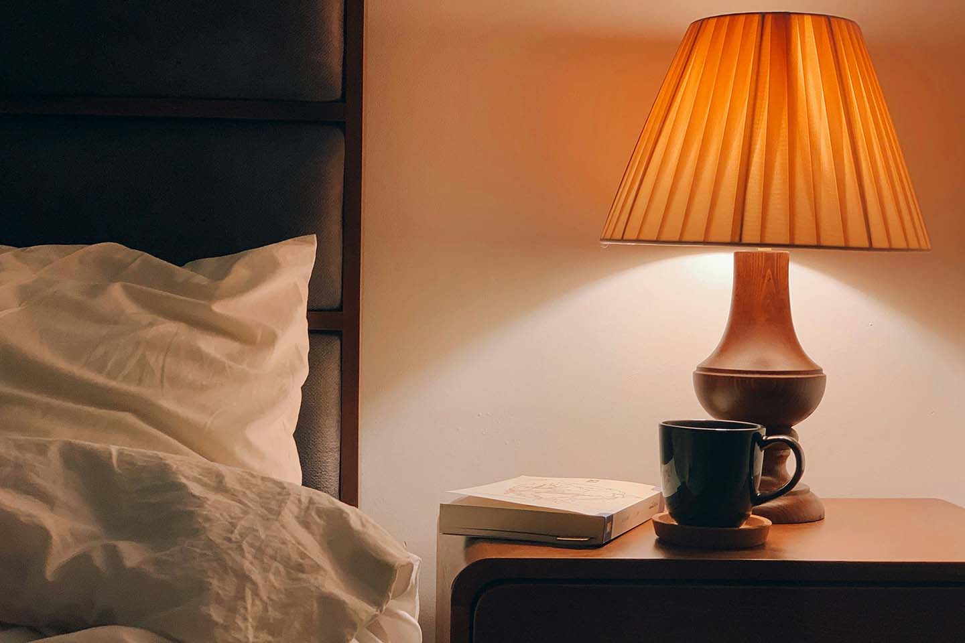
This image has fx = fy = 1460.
**Not the length, the width: how wide is the bulbous lamp base located at (763, 374)? No need to be exact.**
0.1 meters

**What's the length of the vector from the book located at (549, 510) to the table lamp located at (766, 190)?
A. 0.3 meters
B. 0.1 meters
C. 0.2 meters**
A. 0.3 meters

**Which of the bulbous lamp base located at (763, 374) and the book is the physically bigger object?
A. the bulbous lamp base
B. the book**
A. the bulbous lamp base

**The wooden coaster length? No need to be exact.**
0.1 meters

**Ignore everything else; how wide is the table lamp?
A. 0.6 meters
B. 1.2 meters
C. 0.3 meters**
C. 0.3 meters

